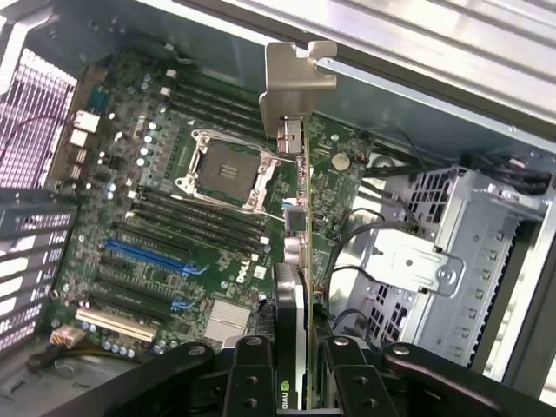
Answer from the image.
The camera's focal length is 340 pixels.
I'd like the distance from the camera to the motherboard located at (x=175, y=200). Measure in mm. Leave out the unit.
374
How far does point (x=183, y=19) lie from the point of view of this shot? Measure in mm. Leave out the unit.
232
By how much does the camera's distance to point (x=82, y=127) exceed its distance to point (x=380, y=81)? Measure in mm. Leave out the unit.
110
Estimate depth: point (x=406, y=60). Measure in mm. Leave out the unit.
391
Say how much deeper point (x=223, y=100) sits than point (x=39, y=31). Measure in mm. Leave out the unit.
129
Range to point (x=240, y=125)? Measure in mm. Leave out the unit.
374
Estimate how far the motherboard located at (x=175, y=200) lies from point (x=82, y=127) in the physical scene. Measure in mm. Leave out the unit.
116
